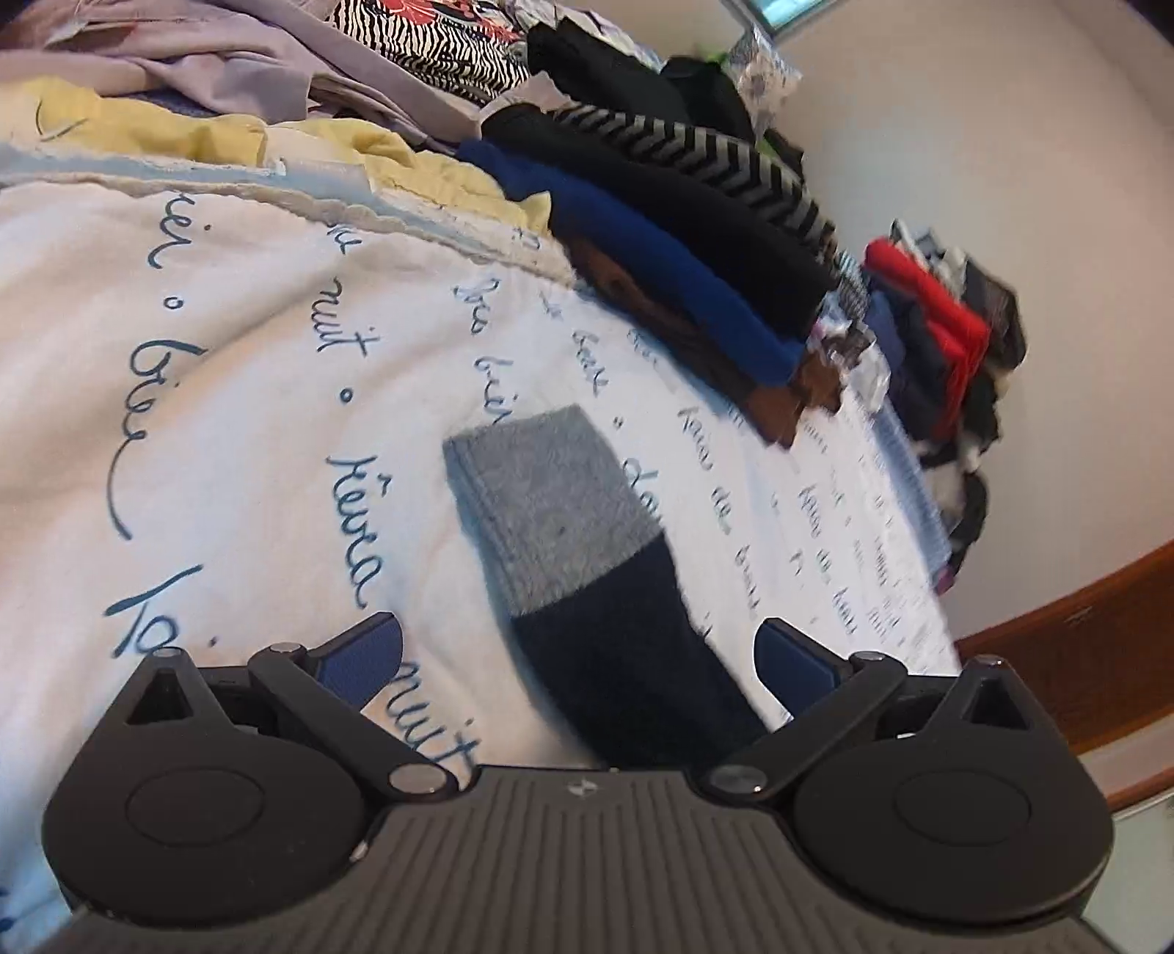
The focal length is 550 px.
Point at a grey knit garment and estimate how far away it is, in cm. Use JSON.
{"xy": [560, 518], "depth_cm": 21.7}
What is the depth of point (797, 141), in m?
2.107
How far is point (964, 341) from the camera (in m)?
1.375
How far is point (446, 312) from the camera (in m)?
0.221
